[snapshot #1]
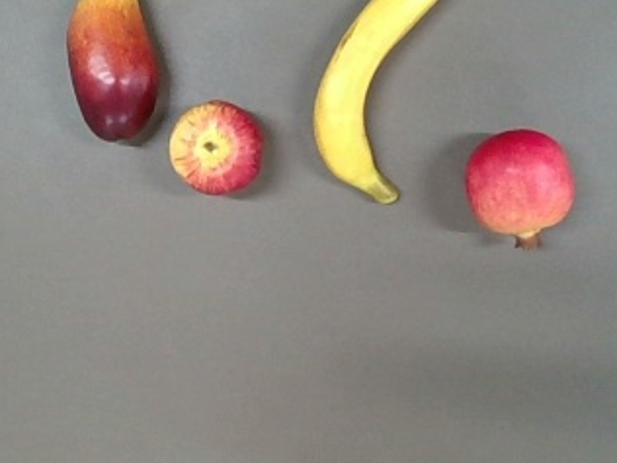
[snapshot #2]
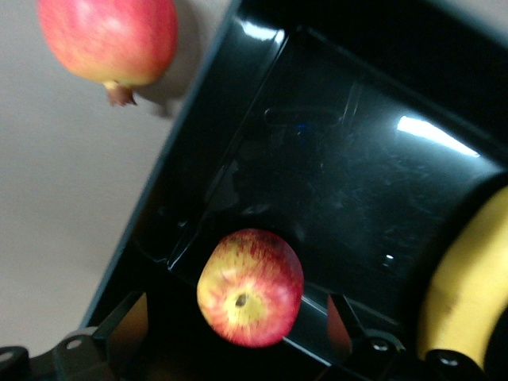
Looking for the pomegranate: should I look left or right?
Left
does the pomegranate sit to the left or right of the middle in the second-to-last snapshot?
Right
